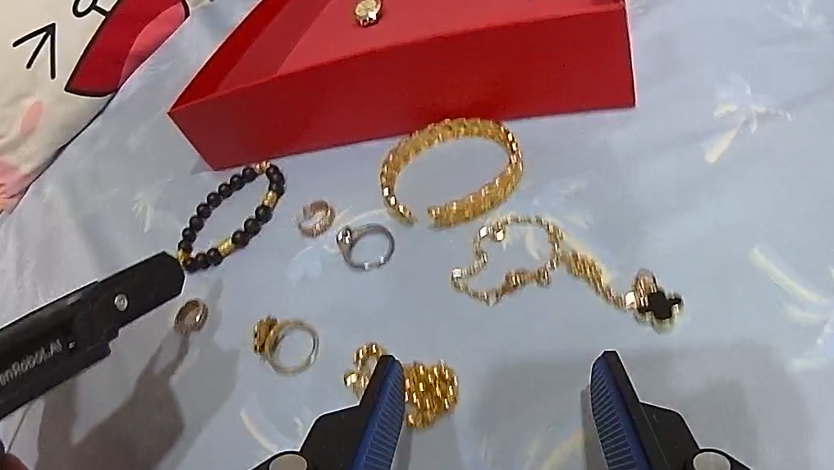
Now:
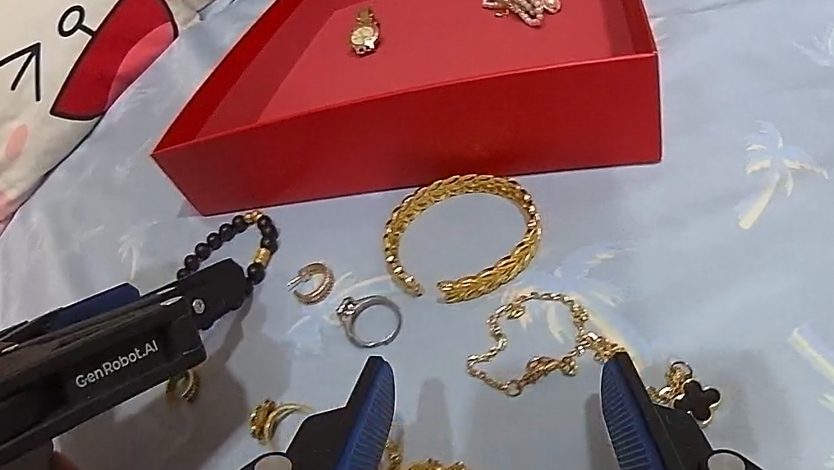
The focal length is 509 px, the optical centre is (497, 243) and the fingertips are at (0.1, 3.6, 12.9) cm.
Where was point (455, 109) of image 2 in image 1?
[445, 58]
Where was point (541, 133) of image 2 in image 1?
[525, 83]
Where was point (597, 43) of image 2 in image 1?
[581, 6]
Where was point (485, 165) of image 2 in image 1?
[474, 111]
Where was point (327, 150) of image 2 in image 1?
[331, 105]
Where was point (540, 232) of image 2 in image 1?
[521, 167]
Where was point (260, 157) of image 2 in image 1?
[269, 114]
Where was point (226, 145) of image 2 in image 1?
[237, 104]
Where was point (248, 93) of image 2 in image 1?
[258, 60]
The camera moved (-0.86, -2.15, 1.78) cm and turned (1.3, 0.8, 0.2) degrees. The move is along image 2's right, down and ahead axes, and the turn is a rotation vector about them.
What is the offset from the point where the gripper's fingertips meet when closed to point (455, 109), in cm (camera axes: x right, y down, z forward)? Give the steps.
Match in image 1: (445, 58)
Lens distortion: too large to triangulate
Depth by eye: about 18.0 cm
Right of the camera: about -1.5 cm
Down from the camera: about -4.9 cm
Offset = (right, down, depth) - fingertips = (-1.5, -4.9, 18.0) - (0.1, 3.6, 12.9) = (-1.6, -8.5, 5.1) cm
Between the fingers? no
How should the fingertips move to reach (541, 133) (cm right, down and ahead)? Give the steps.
Match in image 1: (525, 83)
Lens distortion: too large to triangulate
Depth by eye: about 18.5 cm
Right of the camera = (x - centre x) * depth / focal length = (541 - 497) * 18.5 / 509 = 1.6 cm
Down from the camera = (y - centre y) * depth / focal length = (133 - 243) * 18.5 / 509 = -4.0 cm
Offset = (right, down, depth) - fingertips = (1.6, -4.0, 18.5) - (0.1, 3.6, 12.9) = (1.5, -7.6, 5.6) cm
Between the fingers? no
